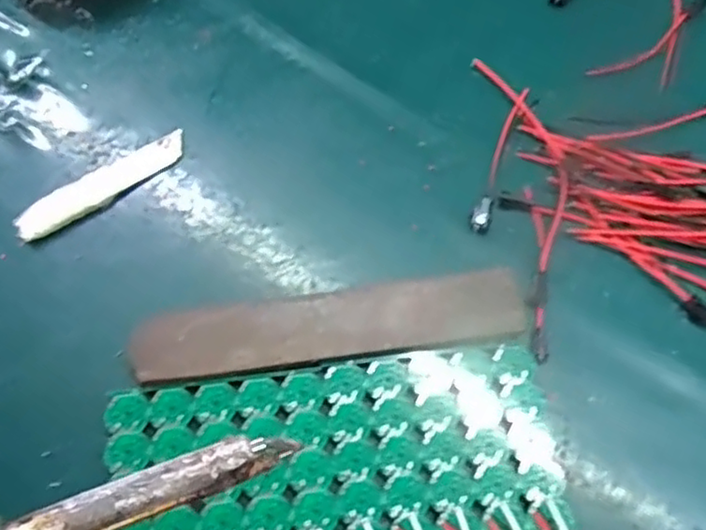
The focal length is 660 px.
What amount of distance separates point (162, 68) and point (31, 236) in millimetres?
131

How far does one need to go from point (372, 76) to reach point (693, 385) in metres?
0.248

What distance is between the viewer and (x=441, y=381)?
0.344 metres

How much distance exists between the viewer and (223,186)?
38.1cm

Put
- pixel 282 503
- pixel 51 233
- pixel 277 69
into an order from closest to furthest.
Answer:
pixel 282 503, pixel 51 233, pixel 277 69

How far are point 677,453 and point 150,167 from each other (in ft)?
1.053

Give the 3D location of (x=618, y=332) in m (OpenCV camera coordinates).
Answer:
(0.142, 0.036, 0.370)

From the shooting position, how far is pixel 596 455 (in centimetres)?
34.8

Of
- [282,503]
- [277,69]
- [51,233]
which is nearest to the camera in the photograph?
[282,503]

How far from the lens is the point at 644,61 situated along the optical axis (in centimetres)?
42.2

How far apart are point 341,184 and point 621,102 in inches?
7.16

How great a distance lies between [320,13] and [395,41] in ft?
0.171

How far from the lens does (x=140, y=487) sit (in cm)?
21.4

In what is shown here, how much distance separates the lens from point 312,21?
416mm

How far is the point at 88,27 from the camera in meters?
0.410

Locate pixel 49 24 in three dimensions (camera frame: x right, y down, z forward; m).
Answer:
(-0.202, -0.160, 0.412)

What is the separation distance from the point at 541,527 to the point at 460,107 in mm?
236

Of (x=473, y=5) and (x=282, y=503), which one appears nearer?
(x=282, y=503)

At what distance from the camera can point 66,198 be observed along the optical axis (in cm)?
36.7

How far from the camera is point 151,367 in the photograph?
329mm

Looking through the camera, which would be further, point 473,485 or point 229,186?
point 229,186

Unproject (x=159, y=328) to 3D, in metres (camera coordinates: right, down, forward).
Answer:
(-0.099, 0.032, 0.331)
